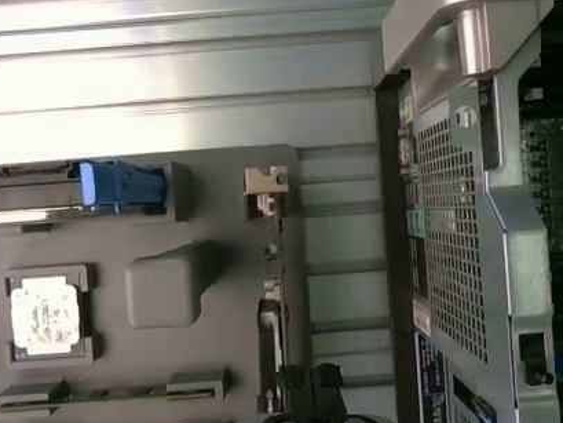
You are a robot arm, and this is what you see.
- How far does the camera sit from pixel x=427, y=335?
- That's 12.9 inches.
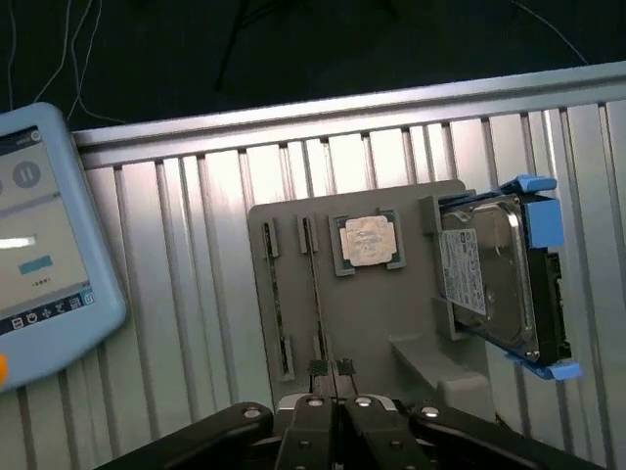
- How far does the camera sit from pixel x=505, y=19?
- That's 48.4 inches.
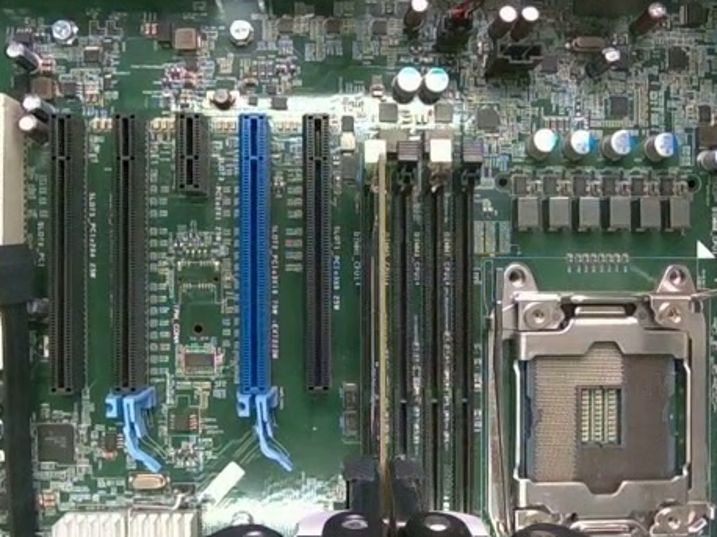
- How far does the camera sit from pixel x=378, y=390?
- That's 8.1 inches.
